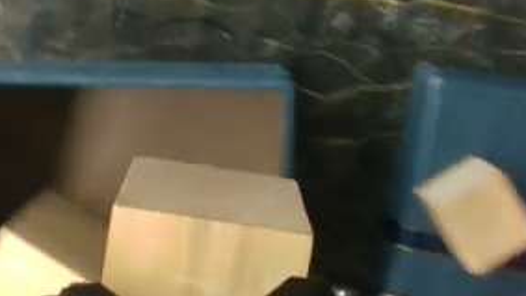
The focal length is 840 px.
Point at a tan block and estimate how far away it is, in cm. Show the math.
Pixel: (478, 213)
Endpoints: (452, 168), (506, 259)
Size in the image = √((506 − 452)² + (259 − 168)²) = 106 px
Real size ≈ 3.8 cm
Depth = focal length × real size / size in the image = 840 × 3.8 / 106 = 30.1 cm
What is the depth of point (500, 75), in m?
0.369
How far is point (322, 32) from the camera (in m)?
0.372
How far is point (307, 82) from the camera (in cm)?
37.5
